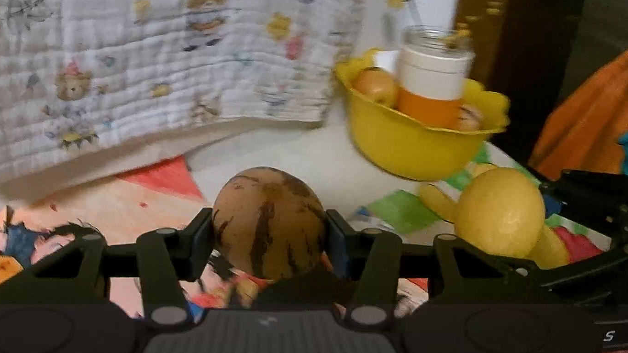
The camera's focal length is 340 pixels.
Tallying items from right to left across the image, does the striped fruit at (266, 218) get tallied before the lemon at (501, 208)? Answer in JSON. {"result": "no"}
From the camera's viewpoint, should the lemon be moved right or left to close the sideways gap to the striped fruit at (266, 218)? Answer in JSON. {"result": "left"}
